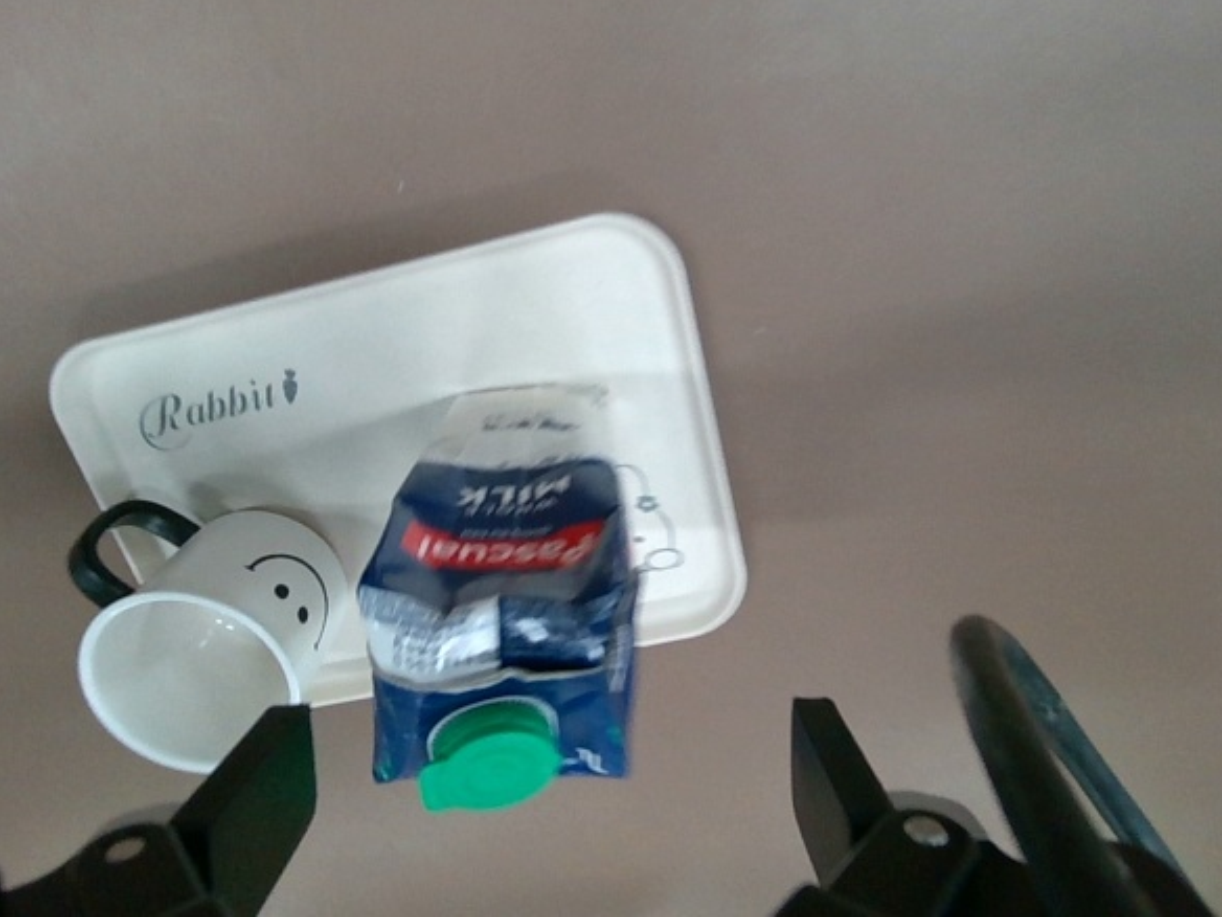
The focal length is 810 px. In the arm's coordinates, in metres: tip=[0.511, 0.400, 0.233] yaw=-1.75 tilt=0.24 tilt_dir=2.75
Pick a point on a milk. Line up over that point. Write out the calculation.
Milk: at (501, 614)
Going straight down, the gripper lands at: (602, 377)
Error right in the picture ≈ -0.020 m
Error up in the picture ≈ -0.012 m
Picture right, in the arm's axes = (cos(yaw), sin(yaw)) = (cos(-1.75), sin(-1.75)) = (-0.178, -0.984)
Picture up, in the arm's axes = (-sin(yaw), cos(yaw)) = (0.984, -0.178)
Move = error right × picture right + error up × picture up = -0.020 × (-0.178, -0.984) + (-0.012) × (0.984, -0.178) = (-0.008, 0.022) m
Target = tip + move = (0.511, 0.400) + (-0.008, 0.022) = (0.503, 0.422) m
Length of the move = √((-0.008)² + 0.022²) = 0.023 m
Already lined up (within 0.02 m)? 0.023 ≥ 0.02, so no
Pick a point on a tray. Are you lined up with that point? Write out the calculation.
Tray: at (559, 310)
Going straight down, the gripper lands at: (602, 377)
Error right in the picture ≈ -0.019 m
Error up in the picture ≈ 0.031 m
Picture right, in the arm's axes = (cos(yaw), sin(yaw)) = (cos(-1.75), sin(-1.75)) = (-0.178, -0.984)
Picture up, in the arm's axes = (-sin(yaw), cos(yaw)) = (0.984, -0.178)
Move = error right × picture right + error up × picture up = -0.019 × (-0.178, -0.984) + 0.031 × (0.984, -0.178) = (0.034, 0.013) m
Target = tip + move = (0.511, 0.400) + (0.034, 0.013) = (0.545, 0.413) m
Length of the move = √(0.034² + 0.013²) = 0.036 m
Lined up (within 0.02 m)? 0.036 ≥ 0.02, so no
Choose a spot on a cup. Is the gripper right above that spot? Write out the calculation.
Cup: at (204, 635)
Going straight down, the gripper lands at: (602, 377)
Error right in the picture ≈ -0.193 m
Error up in the picture ≈ -0.120 m
Picture right, in the arm's axes = (cos(yaw), sin(yaw)) = (cos(-1.75), sin(-1.75)) = (-0.178, -0.984)
Picture up, in the arm's axes = (-sin(yaw), cos(yaw)) = (0.984, -0.178)
Move = error right × picture right + error up × picture up = -0.193 × (-0.178, -0.984) + (-0.120) × (0.984, -0.178) = (-0.084, 0.211) m
Target = tip + move = (0.511, 0.400) + (-0.084, 0.211) = (0.427, 0.611) m
Length of the move = √((-0.084)² + 0.211²) = 0.227 m
Lined up (within 0.02 m)? 0.227 ≥ 0.02, so no
